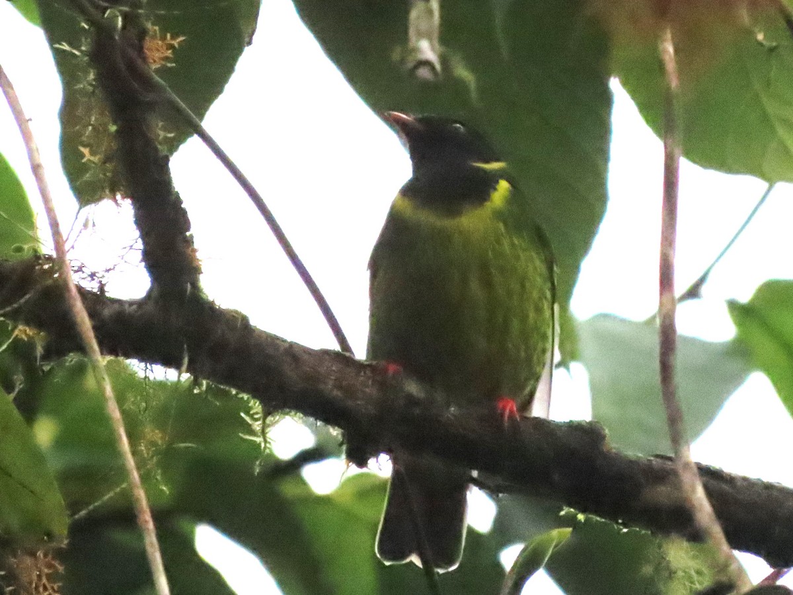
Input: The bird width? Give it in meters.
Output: 0.065 m
